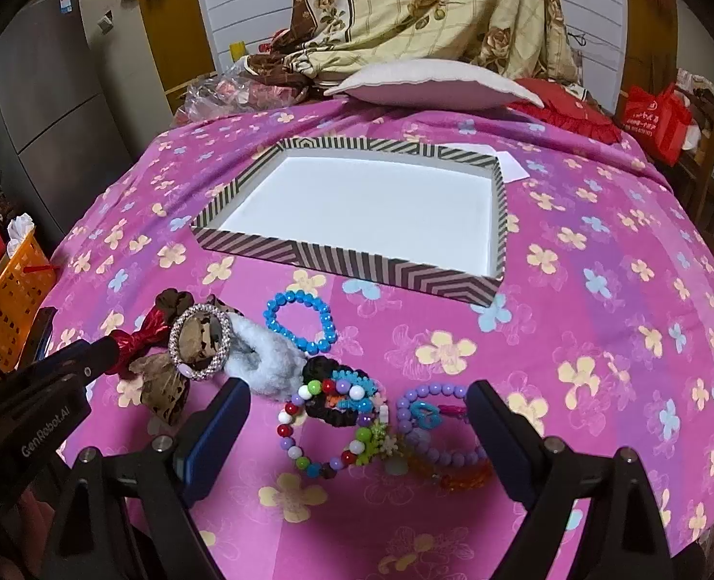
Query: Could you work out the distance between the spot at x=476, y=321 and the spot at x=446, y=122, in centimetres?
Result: about 42.6 cm
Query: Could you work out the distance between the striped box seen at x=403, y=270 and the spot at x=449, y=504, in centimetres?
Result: about 17.9 cm
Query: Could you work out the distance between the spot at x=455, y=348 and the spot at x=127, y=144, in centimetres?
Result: about 196.6 cm
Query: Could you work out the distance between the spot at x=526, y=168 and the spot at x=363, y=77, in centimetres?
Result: about 33.8 cm
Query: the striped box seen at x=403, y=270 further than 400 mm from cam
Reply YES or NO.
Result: NO
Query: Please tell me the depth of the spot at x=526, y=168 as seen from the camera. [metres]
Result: about 0.387 m
